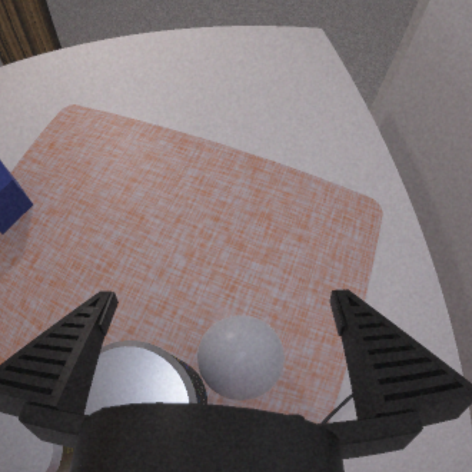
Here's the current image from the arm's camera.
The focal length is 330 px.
Q: How far must you still advance to be level with the can located at (142,378), in millimetres? Reply in plain English.
A: Projected onto the approach axis, the distance from the fingertips to the can located at (142,378) comes to 13 mm.
Q: How far is the surface at (263,82) in front of your fingers, counting only the gripper's forward direction, in millimetres? Reply in plain English.
A: Along where the gripper points, the separation between its tips and the surface at (263,82) is 401 mm.
Q: How far apart are the jaw tips and the ball, in millimetres? Reply in plain English.
A: From the end effector fingertips to the ball it is 119 mm.
Q: Say whether the surface at (228,190) is less than 200 mm from the pincer tips. (yes/no)
A: No.
Q: Is the closest approach of the TCP's axis to the can located at (142,378) within 41 mm? (yes/no)
A: No.
Q: Am I, at my fingertips, closer than 700 mm to the surface at (229,102)? (yes/no)
A: Yes.
Q: What lateral offset separates the surface at (263,82) from the gripper's fingertips, in millimetres? Reply in plain English.
A: Compared with the fingertips, the surface at (263,82) sits off to the side by 33 mm to the right.
